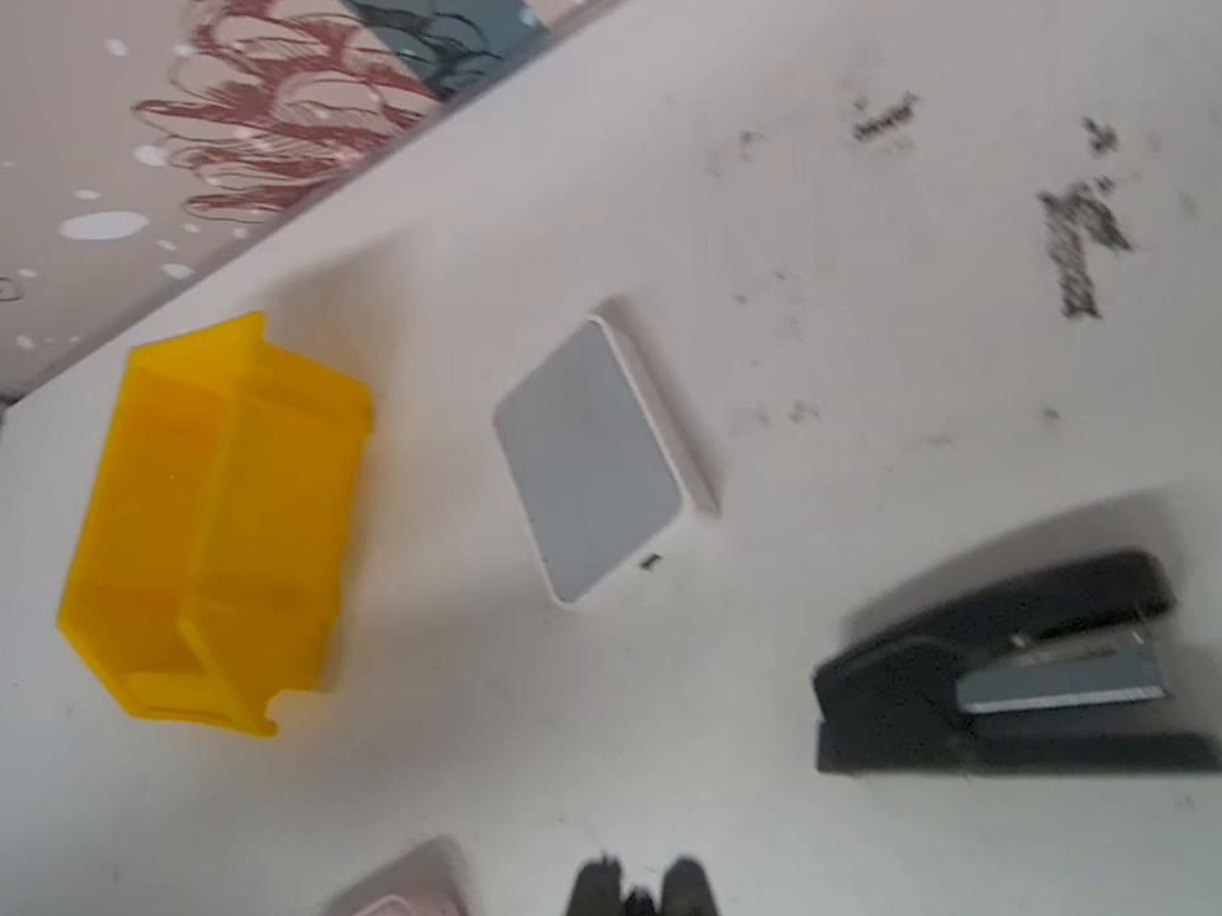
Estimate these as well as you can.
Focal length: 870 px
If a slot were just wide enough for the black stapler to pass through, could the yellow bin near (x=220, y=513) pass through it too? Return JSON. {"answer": "no"}
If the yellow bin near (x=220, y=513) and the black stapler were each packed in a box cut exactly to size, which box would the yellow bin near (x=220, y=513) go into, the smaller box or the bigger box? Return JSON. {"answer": "the bigger box"}
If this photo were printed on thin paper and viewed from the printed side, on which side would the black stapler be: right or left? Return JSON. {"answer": "right"}
